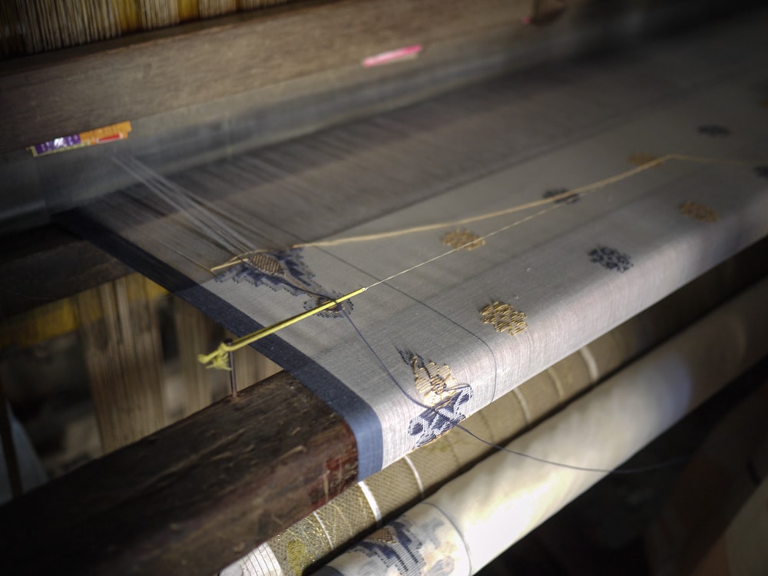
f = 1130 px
Give the depth of the yellow thread at (531, 203) relative to the camera.
[a] 734 mm [b] 1327 mm
a
Give the depth of the pink tape marker relative to the camera.
[a] 844 mm [b] 1509 mm
a
The pink tape marker width? Roughly is fine.
9 mm
